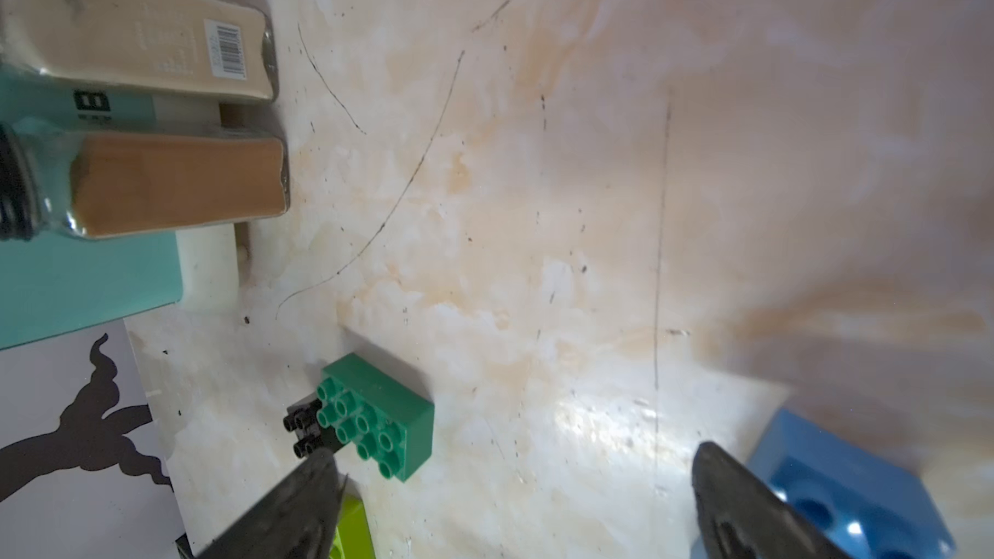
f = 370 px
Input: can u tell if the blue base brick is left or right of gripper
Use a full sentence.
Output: The blue base brick is positioned to the gripper's right.
